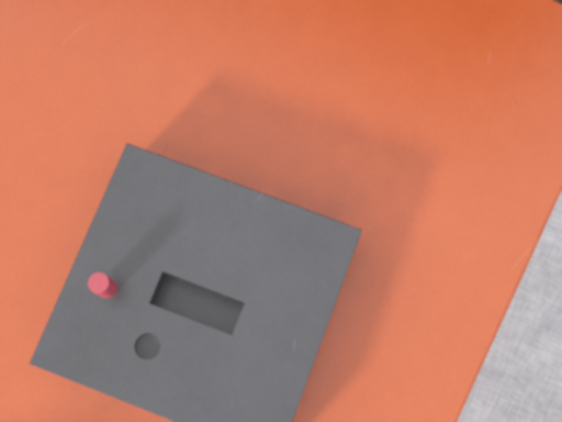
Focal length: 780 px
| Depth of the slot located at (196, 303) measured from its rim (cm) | 1.5 |
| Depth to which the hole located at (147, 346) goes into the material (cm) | 0.5 |
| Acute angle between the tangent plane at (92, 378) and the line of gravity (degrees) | 90 |
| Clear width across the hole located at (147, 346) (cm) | 1.3 |
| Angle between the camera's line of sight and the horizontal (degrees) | 77 |
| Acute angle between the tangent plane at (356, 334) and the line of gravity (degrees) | 90 |
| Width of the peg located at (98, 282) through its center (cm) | 1.0 |
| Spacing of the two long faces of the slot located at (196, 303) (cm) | 1.7 |
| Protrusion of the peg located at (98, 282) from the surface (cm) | 2.0 |
